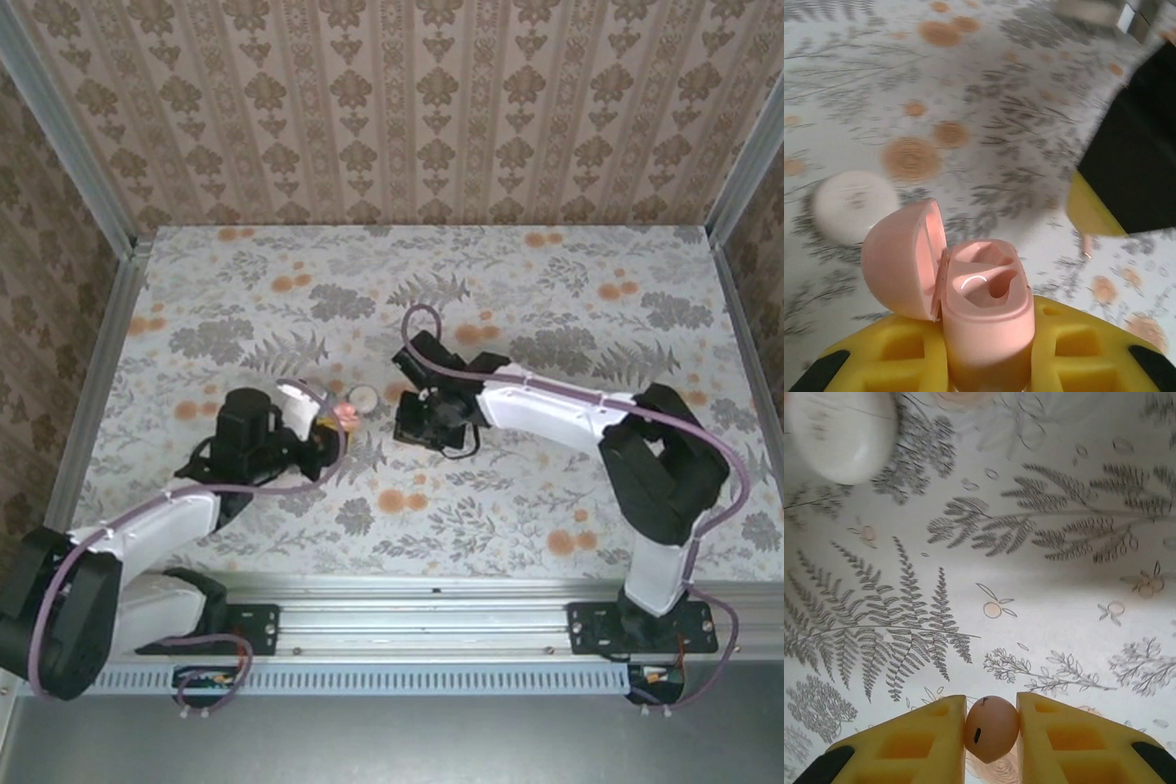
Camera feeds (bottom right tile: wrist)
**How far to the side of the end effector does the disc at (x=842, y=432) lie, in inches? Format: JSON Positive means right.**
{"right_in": -2.2}

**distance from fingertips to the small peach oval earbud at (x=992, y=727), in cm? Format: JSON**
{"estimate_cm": 1.4}

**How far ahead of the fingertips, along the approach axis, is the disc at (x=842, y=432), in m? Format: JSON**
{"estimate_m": 0.068}

